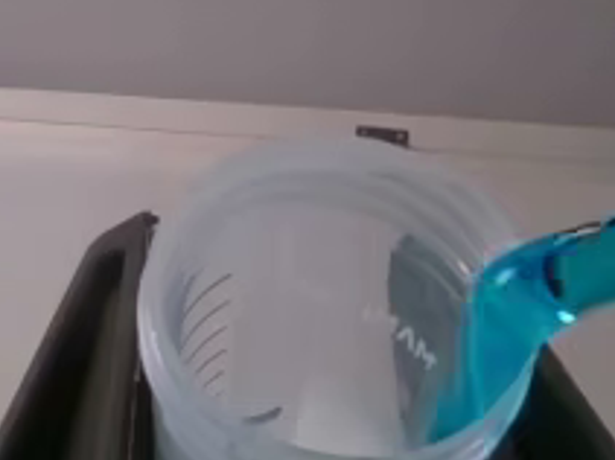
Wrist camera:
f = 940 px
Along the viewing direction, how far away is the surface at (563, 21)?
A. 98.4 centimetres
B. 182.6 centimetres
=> A.
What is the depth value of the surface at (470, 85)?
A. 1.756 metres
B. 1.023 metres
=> B.
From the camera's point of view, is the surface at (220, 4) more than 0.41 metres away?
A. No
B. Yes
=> B.
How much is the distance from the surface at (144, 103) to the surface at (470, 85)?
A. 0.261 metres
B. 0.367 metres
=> B.
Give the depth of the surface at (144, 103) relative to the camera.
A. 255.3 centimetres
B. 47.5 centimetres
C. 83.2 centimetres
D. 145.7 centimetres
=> C.
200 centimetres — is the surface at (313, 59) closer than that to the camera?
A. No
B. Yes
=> B.
